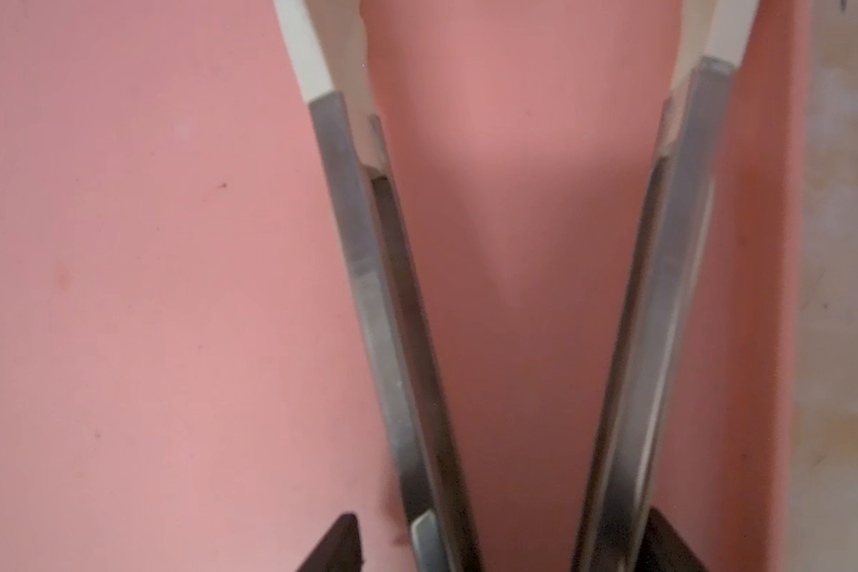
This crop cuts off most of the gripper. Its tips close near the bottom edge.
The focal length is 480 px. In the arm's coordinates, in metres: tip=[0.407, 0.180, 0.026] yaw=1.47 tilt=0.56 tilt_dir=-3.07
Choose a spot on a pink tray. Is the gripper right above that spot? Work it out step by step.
Pink tray: pixel (92, 429)
Going straight down, the gripper lands at: (493, 523)
Gap right in the picture ≈ -0.096 m
Gap up in the picture ≈ 0.017 m
Picture right, in the arm's axes = (cos(yaw), sin(yaw)) = (cos(1.47), sin(1.47)) = (0.101, 0.995)
Picture up, in the arm's axes = (-sin(yaw), cos(yaw)) = (-0.995, 0.101)
Move = gap right × picture right + gap up × picture up = -0.096 × (0.101, 0.995) + 0.017 × (-0.995, 0.101) = (-0.027, -0.094) m
New position = tip + move = (0.407, 0.180) + (-0.027, -0.094) = (0.380, 0.086) m
Distance to move = √((-0.027)² + (-0.094)²) = 0.098 m
Lined up (within 0.02 m)? 0.098 ≥ 0.02, so no
